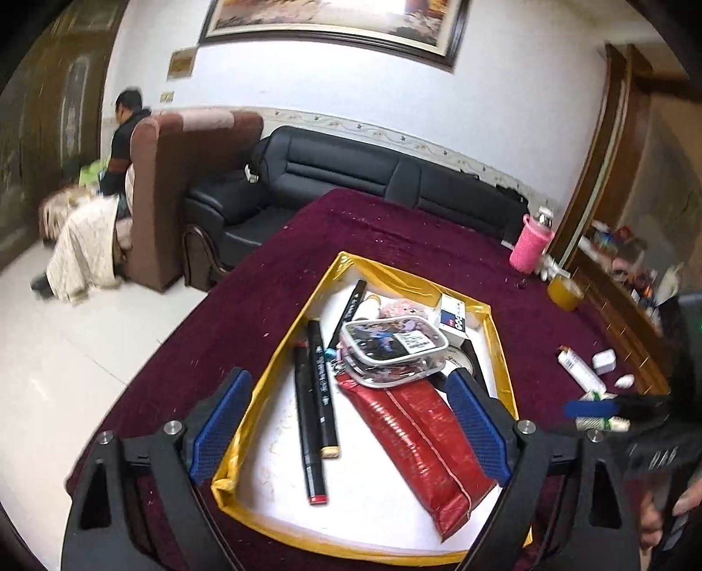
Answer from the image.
Prompt: Find the depth of the black sofa near [351, 175].
Response: About 1.48 meters.

Prompt: which is deeper the red packet near [420, 444] or the pink cup near [531, 244]
Response: It's the pink cup.

Prompt: hey which is further back, pixel [404, 126] or pixel [392, 463]
Response: Pixel [404, 126], by depth.

Prompt: Estimate the camera's range to pixel [242, 254].
Response: Somewhere near 1.17 meters.

Prompt: So how far away from us is pixel [271, 174] in this picture?
Response: Looks like 1.47 meters.

